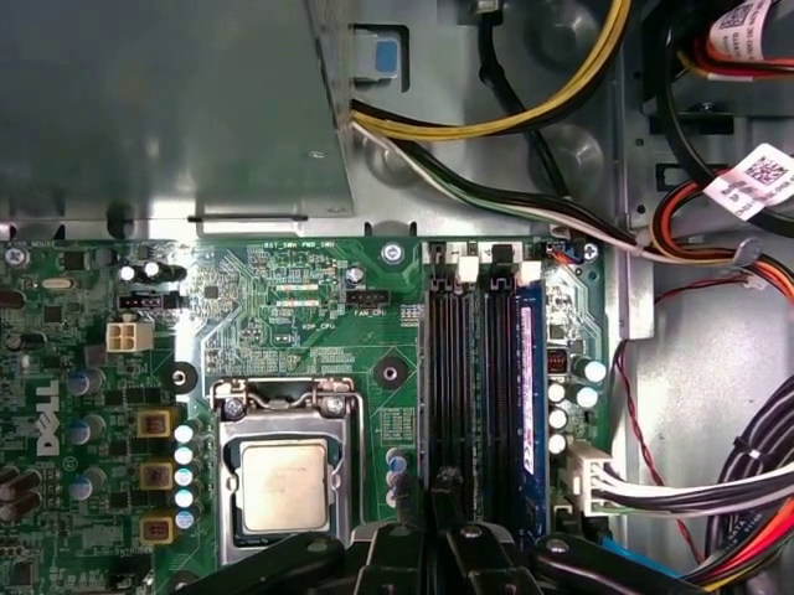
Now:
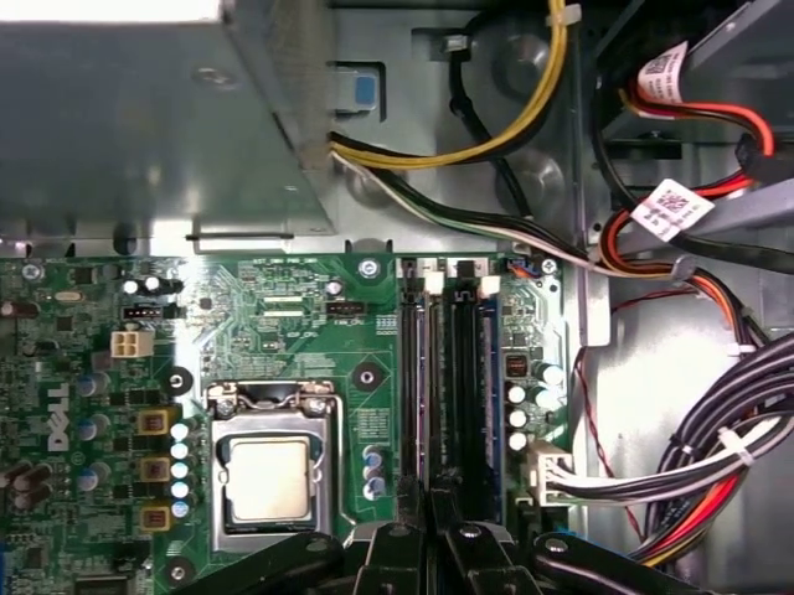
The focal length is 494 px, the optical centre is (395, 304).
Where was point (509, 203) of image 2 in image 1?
[544, 183]
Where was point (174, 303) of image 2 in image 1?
[176, 291]
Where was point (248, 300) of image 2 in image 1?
[259, 288]
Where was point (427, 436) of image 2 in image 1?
[456, 438]
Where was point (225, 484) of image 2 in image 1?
[234, 491]
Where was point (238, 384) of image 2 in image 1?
[248, 382]
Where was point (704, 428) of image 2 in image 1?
[776, 431]
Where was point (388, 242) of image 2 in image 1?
[412, 225]
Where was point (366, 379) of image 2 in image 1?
[389, 376]
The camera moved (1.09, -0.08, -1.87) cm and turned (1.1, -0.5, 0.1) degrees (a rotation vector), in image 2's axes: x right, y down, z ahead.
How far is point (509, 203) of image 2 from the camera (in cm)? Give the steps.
Match in image 1: (544, 183)
Lens distortion: small
With the camera's turn undone = (544, 183) rotated by (-1.1, 0.5, -0.1) degrees = (548, 192)
Disparity in x = 548 - 509 = 39 px
Pixels from centre = 548 - 395 = 153 px
Depth = (focal length * move right - pixels from centre * move ahead) / disparity = (494 * 1.09 - 153 * (-1.87)) / 39 = (538.46 - (-286.11)) / 39 = 824.57 / 39 = 21.1 cm
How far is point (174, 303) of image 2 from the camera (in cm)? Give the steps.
Match in image 1: (176, 291)
Lens distortion: small
With the camera's turn undone = (176, 291) rotated by (-1.1, 0.5, -0.1) degrees = (181, 301)
Disparity in x = 181 - 174 = 7 px, too small to triangulate
Estimated depth ≈ 19.5 cm
